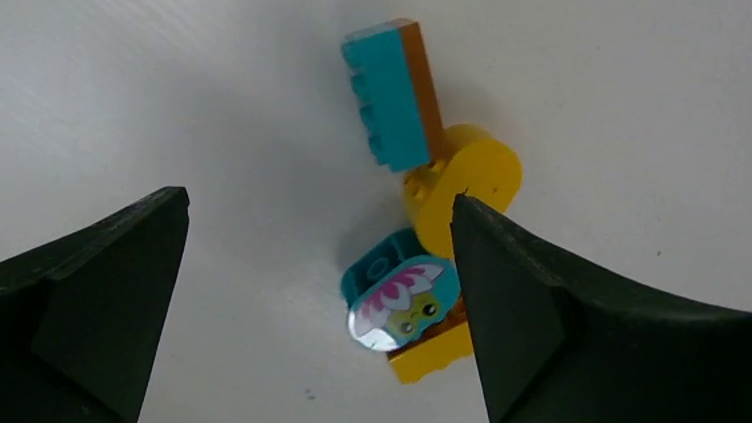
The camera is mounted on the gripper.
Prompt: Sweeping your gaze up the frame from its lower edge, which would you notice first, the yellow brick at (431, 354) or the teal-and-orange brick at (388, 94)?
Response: the yellow brick

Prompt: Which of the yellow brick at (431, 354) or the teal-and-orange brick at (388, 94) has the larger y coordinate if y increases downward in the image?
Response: the yellow brick

